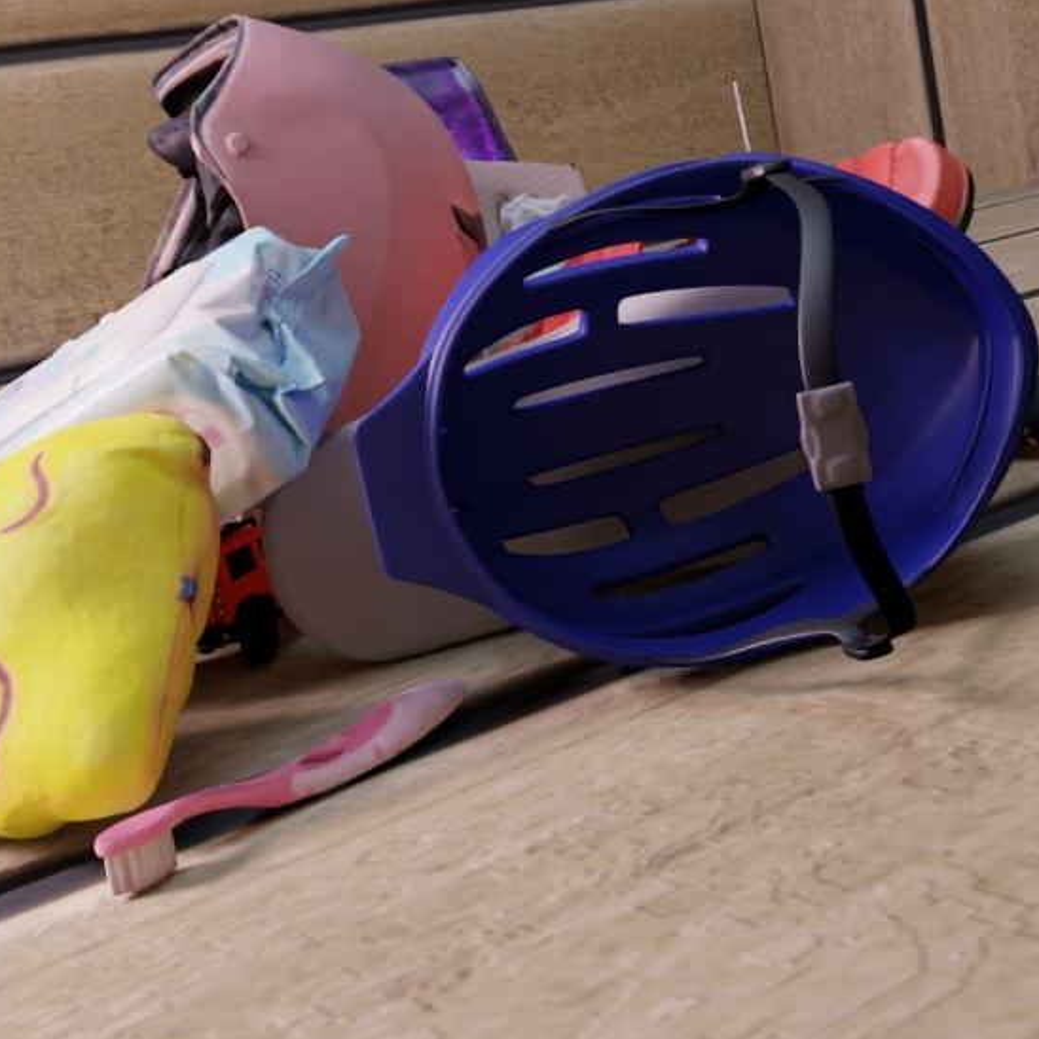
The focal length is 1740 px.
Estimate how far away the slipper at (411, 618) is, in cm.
64.1
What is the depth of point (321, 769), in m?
0.46
